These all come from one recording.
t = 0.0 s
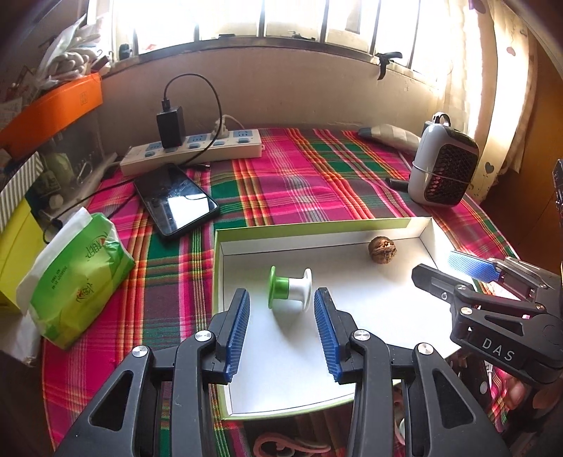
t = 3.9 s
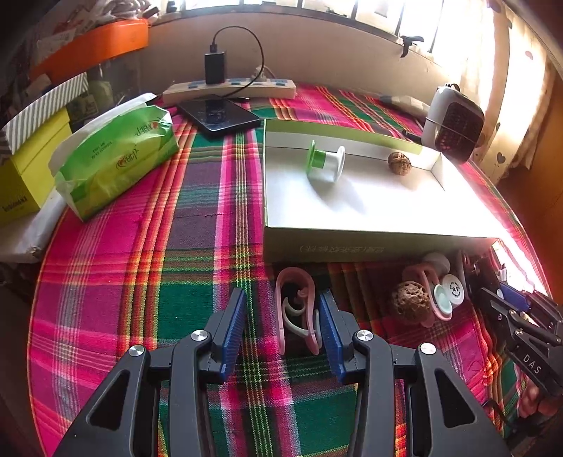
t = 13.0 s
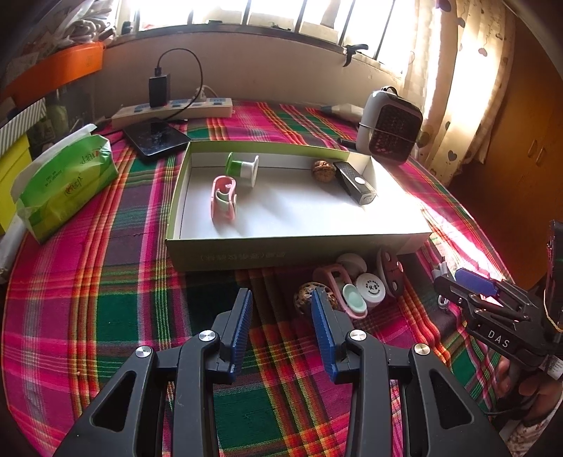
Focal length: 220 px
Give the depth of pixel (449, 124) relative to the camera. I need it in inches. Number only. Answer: 23.4
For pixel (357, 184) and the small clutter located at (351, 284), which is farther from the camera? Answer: pixel (357, 184)
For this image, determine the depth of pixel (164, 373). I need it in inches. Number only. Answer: 2.4
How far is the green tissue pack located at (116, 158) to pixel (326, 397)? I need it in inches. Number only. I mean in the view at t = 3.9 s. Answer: 9.8
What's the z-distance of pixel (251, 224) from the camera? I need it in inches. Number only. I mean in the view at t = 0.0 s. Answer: 9.3
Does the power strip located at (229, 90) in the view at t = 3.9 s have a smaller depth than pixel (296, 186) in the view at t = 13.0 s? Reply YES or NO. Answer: NO
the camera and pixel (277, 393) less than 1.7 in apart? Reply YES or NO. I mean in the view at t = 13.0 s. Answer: NO
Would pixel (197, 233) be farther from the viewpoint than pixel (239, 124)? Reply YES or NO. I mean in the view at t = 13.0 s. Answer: NO
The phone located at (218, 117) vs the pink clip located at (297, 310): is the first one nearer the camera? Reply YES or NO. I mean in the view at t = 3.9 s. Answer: NO
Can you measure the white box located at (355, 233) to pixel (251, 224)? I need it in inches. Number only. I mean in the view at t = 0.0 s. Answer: 4.4
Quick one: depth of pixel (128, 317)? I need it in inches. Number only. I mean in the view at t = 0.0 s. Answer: 6.0
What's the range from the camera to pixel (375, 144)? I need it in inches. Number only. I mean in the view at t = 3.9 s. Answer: 8.7
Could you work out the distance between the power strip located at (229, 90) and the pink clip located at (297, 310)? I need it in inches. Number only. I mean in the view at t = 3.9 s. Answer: 15.0
